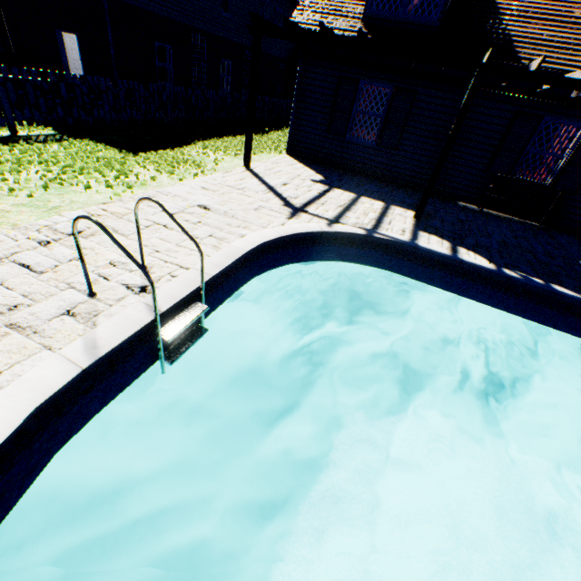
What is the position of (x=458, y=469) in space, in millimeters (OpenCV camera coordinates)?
(2778, 2958, 4793)

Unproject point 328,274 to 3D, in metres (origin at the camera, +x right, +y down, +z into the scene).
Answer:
(0.80, -0.34, 6.16)

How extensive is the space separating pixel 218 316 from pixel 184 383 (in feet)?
3.42

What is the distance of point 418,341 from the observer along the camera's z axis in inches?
259

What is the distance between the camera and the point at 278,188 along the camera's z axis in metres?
7.15

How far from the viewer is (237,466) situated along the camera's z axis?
427 centimetres

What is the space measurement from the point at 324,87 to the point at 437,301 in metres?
7.71

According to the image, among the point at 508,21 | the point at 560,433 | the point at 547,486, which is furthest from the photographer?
the point at 508,21

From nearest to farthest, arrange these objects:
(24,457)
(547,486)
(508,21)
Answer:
1. (24,457)
2. (547,486)
3. (508,21)

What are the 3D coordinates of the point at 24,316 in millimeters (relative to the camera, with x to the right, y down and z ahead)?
(-2443, 237, 2664)

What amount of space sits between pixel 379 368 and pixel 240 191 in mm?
4963

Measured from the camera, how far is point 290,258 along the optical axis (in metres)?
5.50

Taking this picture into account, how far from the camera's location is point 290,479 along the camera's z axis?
4.24 metres

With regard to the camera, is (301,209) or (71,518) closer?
(71,518)

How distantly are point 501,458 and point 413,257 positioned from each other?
3.87 meters

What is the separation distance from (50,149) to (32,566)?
7464mm

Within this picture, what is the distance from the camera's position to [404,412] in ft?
18.1

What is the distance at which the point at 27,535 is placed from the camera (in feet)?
7.52

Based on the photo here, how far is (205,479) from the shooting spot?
4.05 meters

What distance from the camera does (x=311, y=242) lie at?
18.2ft

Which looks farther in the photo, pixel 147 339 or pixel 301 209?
pixel 301 209

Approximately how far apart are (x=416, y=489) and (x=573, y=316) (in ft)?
13.3
